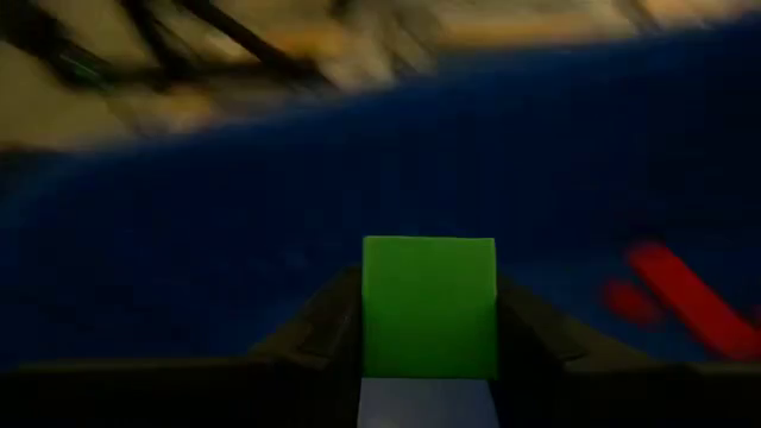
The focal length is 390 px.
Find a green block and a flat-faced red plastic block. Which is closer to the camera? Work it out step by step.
Green block: pixel (429, 275), depth ≈ 8.7 cm
Flat-faced red plastic block: pixel (728, 334), depth ≈ 27.0 cm
Compare the depths: 8.7 < 27.0
Closer: green block
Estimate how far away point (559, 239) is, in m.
0.327
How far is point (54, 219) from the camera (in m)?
0.244
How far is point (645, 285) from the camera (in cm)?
31.2
